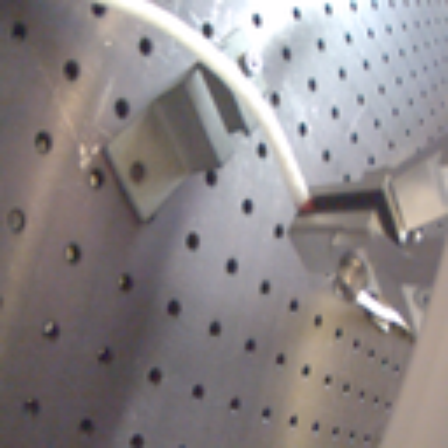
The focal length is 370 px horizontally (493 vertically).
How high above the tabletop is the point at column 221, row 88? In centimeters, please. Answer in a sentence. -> Relative to the tabletop, the height of the point at column 221, row 88 is 2.1 cm.
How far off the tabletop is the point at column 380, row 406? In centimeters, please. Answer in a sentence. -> Relative to the tabletop, the height of the point at column 380, row 406 is 0.0 cm.
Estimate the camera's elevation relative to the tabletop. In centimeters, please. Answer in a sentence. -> The lens's height over the tabletop is 14.6 cm.
